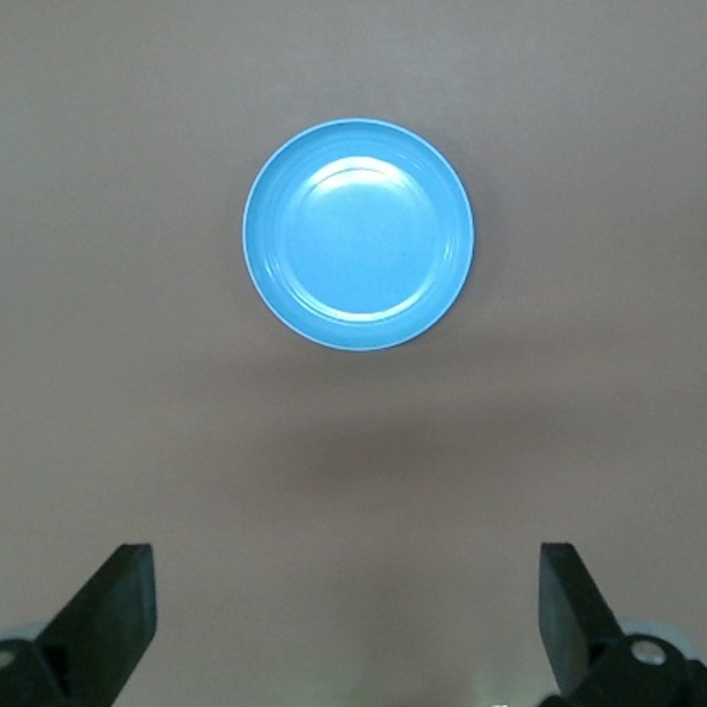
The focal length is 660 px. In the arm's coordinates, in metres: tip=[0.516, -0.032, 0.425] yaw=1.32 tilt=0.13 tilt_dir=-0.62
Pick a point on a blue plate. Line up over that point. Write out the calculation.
Blue plate: at (356, 221)
Where the gripper would land: (400, 280)
Offset right in the picture: about -0.038 m
Offset up in the picture: about 0.052 m
Picture right, in the arm's axes = (cos(yaw), sin(yaw)) = (cos(1.32), sin(1.32)) = (0.248, 0.969)
Picture up, in the arm's axes = (-sin(yaw), cos(yaw)) = (-0.969, 0.248)
Move = offset right * picture right + offset up * picture up = -0.038 * (0.248, 0.969) + 0.052 * (-0.969, 0.248) = (-0.060, -0.024) m
New position = tip + move = (0.516, -0.032) + (-0.060, -0.024) = (0.456, -0.056) m
Distance to move = sqrt((-0.060)^2 + (-0.024)^2) = 0.065 m
Lined up before moving (within 0.02 m)? 0.065 >= 0.02, so no
